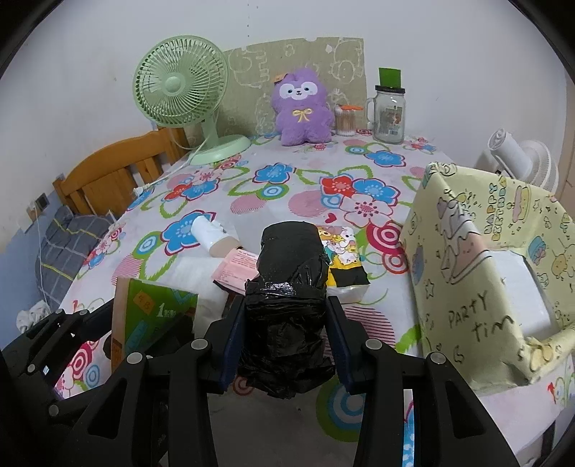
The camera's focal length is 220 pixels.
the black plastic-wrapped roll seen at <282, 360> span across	4.0 centimetres
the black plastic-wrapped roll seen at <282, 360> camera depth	10.0 centimetres
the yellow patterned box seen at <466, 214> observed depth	9.0 centimetres
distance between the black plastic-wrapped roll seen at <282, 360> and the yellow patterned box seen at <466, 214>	12.4 centimetres
